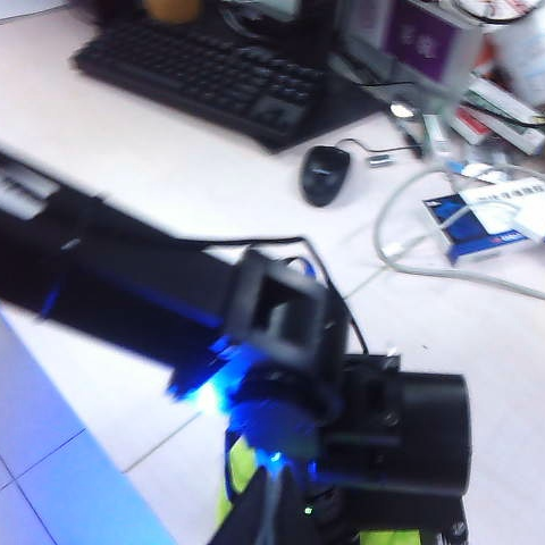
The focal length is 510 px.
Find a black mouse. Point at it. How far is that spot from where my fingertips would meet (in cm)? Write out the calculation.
Where the fingertips would meet: pixel (272, 471), depth ≈ 9.6 cm
Black mouse: pixel (326, 165), depth ≈ 65.5 cm
Forward = object depth − fingertip depth = 65.5 − 9.6 = 55.9 cm
Right of the fingertips ≈ 1.6 cm
Down from the fingertips ≈ -17.1 cm
Total distance = √(forward² + right² + down²) = √(55.9² + 1.6² + (-17.1)²) = 58.5 cm
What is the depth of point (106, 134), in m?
0.704
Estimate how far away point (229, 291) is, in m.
0.203
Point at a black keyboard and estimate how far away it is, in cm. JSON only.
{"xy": [244, 87], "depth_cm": 72.2}
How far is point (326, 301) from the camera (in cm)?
22.4
